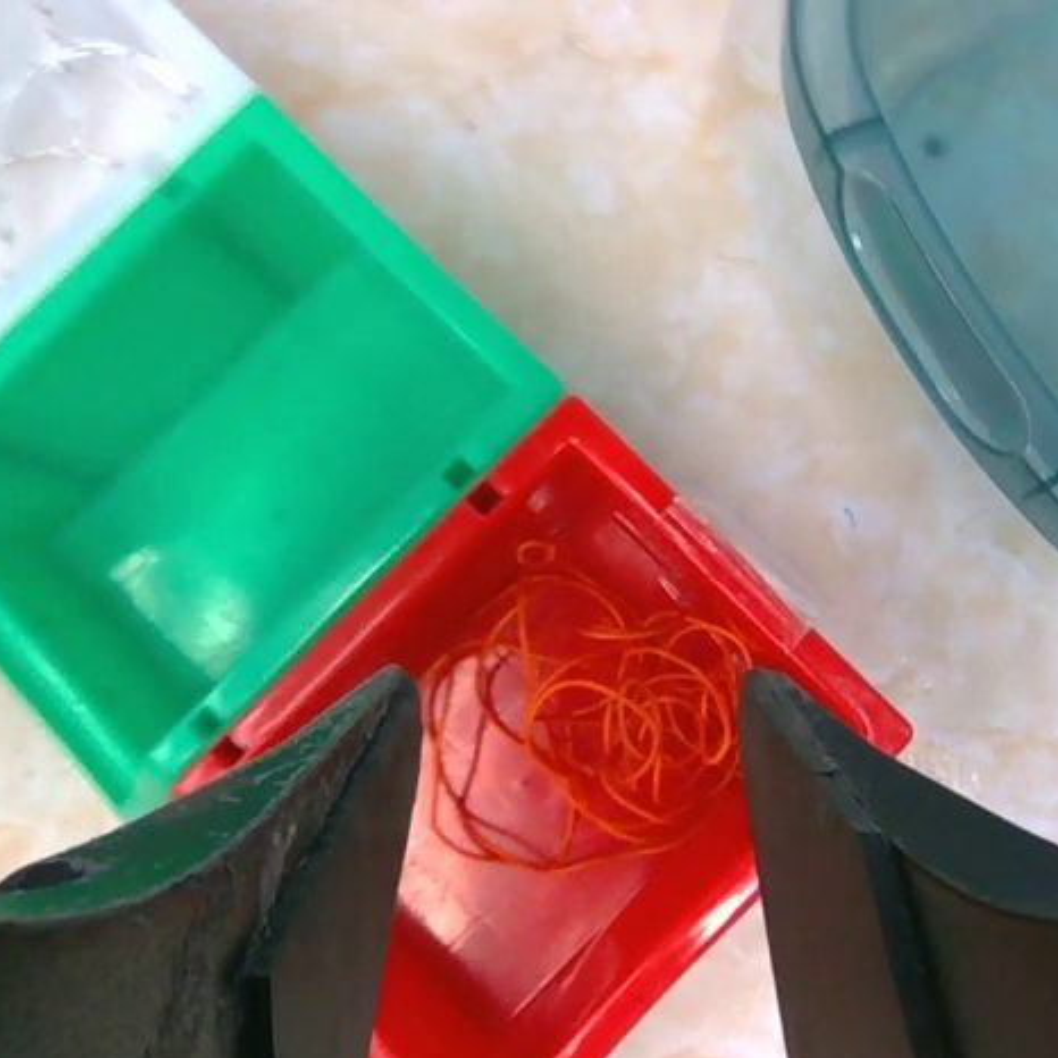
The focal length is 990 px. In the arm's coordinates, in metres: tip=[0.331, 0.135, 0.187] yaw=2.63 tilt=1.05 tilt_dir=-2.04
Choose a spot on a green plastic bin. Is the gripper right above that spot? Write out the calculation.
Green plastic bin: at (210, 437)
Going straight down, the gripper lands at: (627, 708)
Offset right in the image ≈ -0.142 m
Offset up in the image ≈ 0.090 m
Image right, in the arm's axes = (cos(yaw), sin(yaw)) = (cos(2.63), sin(2.63)) = (-0.872, 0.490)
Image up, in the arm's axes = (-sin(yaw), cos(yaw)) = (-0.490, -0.872)
Move = offset right × image right + offset up × image up = -0.142 × (-0.872, 0.490) + 0.090 × (-0.490, -0.872) = (0.080, -0.148) m
Target = tip + move = (0.331, 0.135) + (0.080, -0.148) = (0.411, -0.013) m
Distance to move = √(0.080² + (-0.148)²) = 0.168 m
Lined up (within 0.02 m)? 0.168 ≥ 0.02, so no
